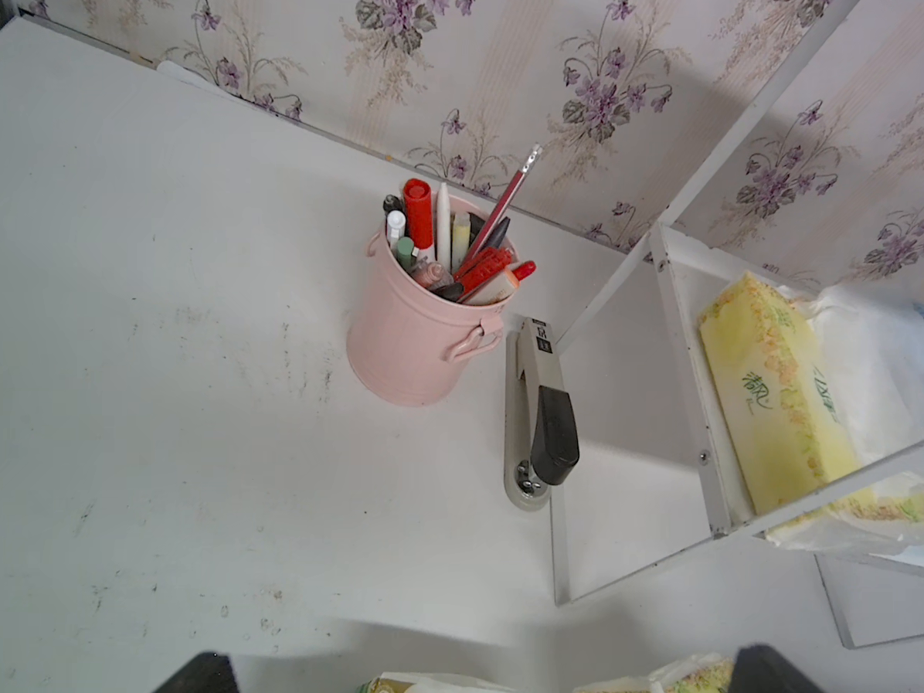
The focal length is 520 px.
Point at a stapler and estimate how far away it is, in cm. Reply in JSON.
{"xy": [541, 447], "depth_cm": 36.0}
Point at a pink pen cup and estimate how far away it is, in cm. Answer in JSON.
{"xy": [417, 334], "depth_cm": 32.9}
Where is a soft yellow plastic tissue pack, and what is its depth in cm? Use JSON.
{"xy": [793, 450], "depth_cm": 22.8}
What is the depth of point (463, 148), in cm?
55.6
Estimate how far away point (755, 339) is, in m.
0.258
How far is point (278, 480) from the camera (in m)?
0.328
